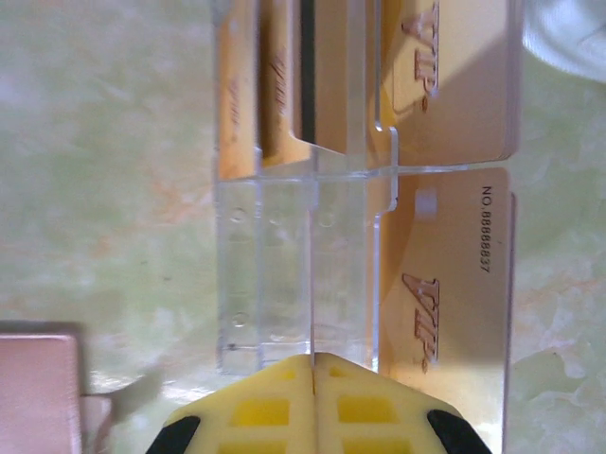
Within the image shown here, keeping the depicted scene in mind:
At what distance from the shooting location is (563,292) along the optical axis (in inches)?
8.55

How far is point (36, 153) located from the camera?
0.707 ft

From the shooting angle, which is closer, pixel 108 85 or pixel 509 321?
pixel 509 321

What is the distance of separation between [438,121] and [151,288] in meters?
0.184

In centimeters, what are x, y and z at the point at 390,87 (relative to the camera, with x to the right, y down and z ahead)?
(3.1, -5.1, 13.3)

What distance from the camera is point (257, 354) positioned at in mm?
222

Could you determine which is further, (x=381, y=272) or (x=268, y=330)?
(x=268, y=330)

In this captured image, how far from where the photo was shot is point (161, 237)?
0.715 ft

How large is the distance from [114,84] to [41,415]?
20.5 cm

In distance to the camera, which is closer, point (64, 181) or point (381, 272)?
point (381, 272)

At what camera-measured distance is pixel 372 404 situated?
0.071 m

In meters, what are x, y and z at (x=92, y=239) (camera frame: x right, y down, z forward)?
(-0.127, 0.007, 0.219)

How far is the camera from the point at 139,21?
209 millimetres

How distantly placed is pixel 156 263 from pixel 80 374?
0.280ft

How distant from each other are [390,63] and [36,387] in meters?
0.265

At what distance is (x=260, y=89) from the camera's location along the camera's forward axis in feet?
0.581

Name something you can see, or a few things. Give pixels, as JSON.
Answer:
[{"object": "clear rack", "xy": [275, 274]}]

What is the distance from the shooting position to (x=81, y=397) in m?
0.225
